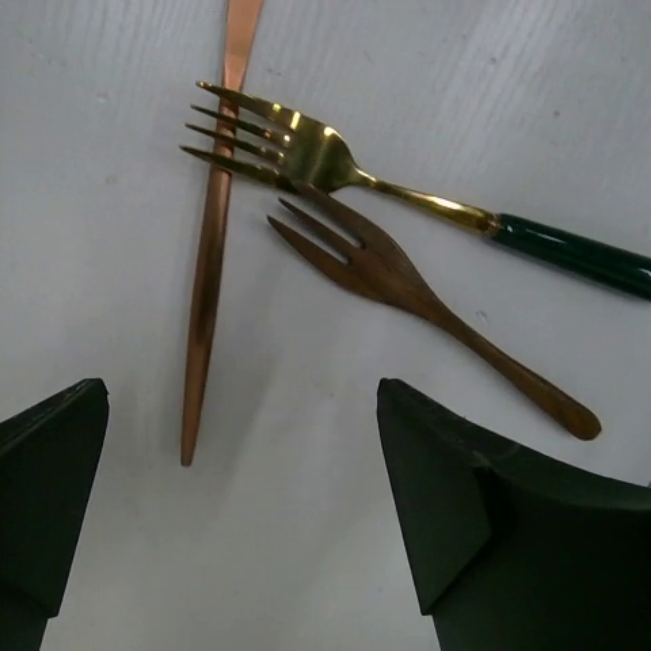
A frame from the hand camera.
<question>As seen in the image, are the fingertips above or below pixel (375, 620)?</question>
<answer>above</answer>
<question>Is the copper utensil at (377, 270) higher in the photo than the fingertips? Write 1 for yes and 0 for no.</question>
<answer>1</answer>
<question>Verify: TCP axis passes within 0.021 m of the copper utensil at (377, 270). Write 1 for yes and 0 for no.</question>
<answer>0</answer>
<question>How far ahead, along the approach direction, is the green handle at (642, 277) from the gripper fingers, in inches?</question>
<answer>2.1 in</answer>
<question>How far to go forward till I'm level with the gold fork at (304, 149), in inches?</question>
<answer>2.7 in</answer>
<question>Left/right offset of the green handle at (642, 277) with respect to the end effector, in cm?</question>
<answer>14.5 cm to the right</answer>
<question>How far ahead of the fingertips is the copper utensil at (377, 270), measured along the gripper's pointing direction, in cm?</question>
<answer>5.1 cm</answer>
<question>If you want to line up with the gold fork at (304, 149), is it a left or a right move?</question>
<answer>right</answer>
